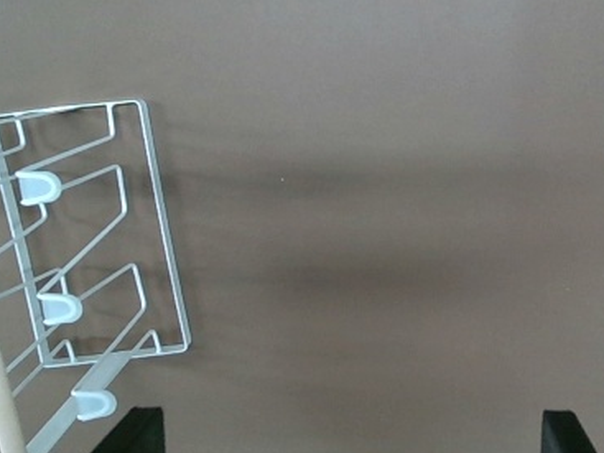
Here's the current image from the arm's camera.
1. What is the direct line distance between the point at (10,109) and the point at (269,307)? Give it in cm. Number only.
27.3
2. What's the as-the-crow-flies distance from the point at (254,407) to the point at (104,25)? Give it in cm. Number only.
36.2
3. Estimate depth: the point at (104,25). Give it in cm. Number only.
53.2
4. At what distance from the camera does the point at (10,109) appear? Give it in cm. Number only.
56.2
5. How far is the point at (269,307) from where the picture was taken? Give it in cm. Number only.
58.9
6. The point at (603,45) is how far from the camera? Give it in cm. Number only.
48.6
7. Judging from the image, how far is the point at (292,233) from the point at (377,308)? Give it in cm. Number only.
10.3
